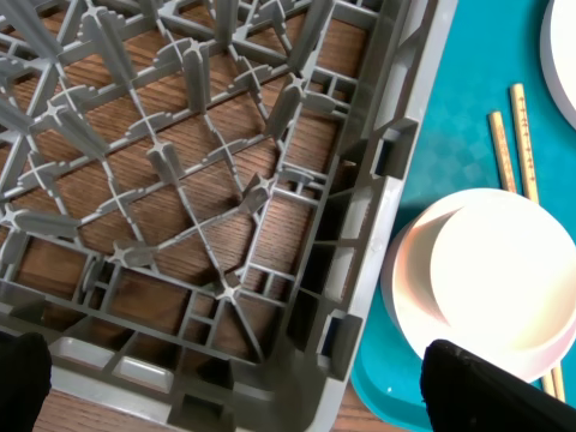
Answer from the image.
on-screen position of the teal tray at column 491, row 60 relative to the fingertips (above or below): Above.
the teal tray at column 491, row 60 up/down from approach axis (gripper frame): 2 inches up.
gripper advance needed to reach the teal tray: 10 inches.
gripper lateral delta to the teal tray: 8 inches right.
